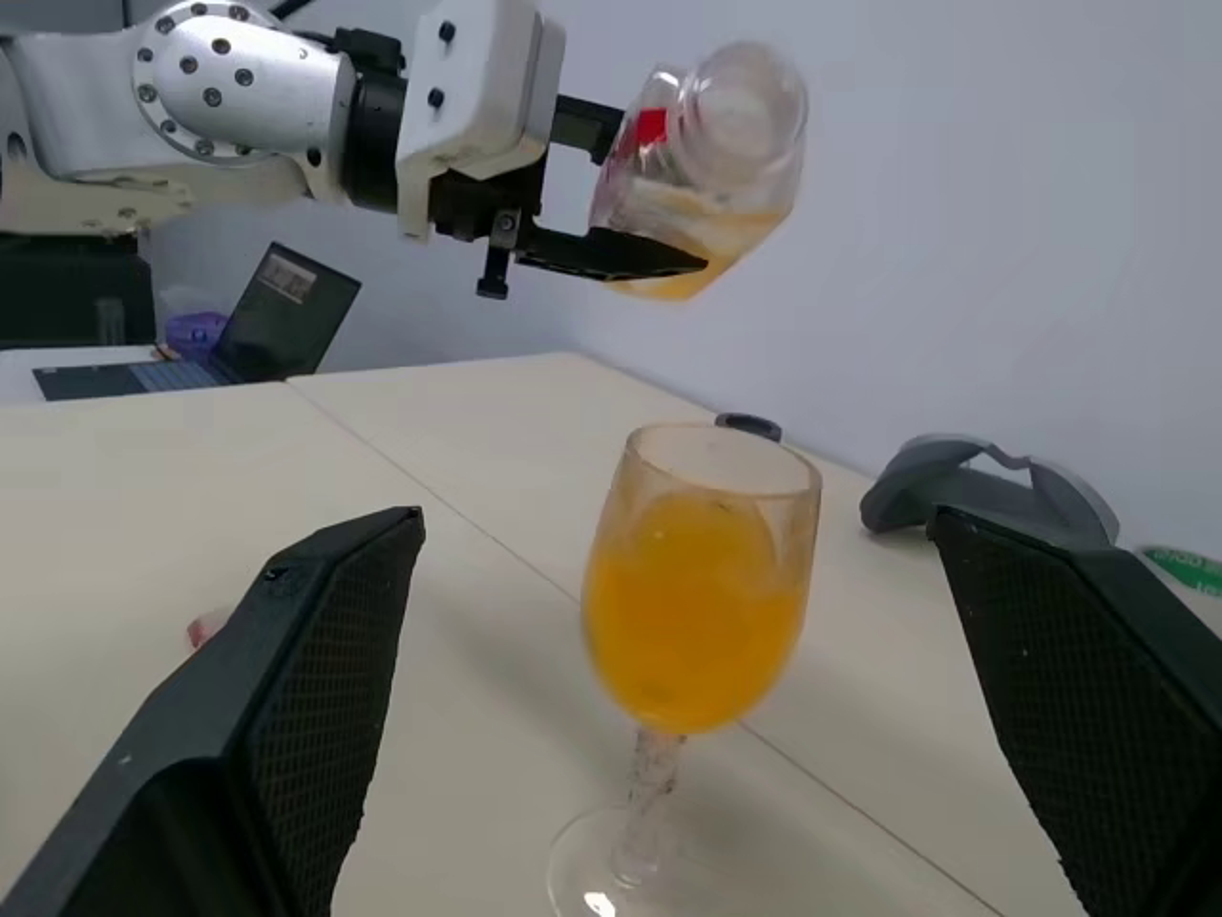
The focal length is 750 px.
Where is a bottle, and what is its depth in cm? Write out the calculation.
Location: (716, 163)
Edge pixels: (614, 141), (794, 201)
Span in the image = √((794 - 614)² + (201 - 141)²) = 190 px
Actual span ≈ 6.2 cm
Depth = focal length · actual span / span in the image = 750 · 6.2 / 190 = 24.5 cm
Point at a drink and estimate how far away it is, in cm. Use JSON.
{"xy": [716, 249], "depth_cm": 27.3}
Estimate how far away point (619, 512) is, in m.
0.20
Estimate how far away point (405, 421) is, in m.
0.64
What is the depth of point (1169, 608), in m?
0.07
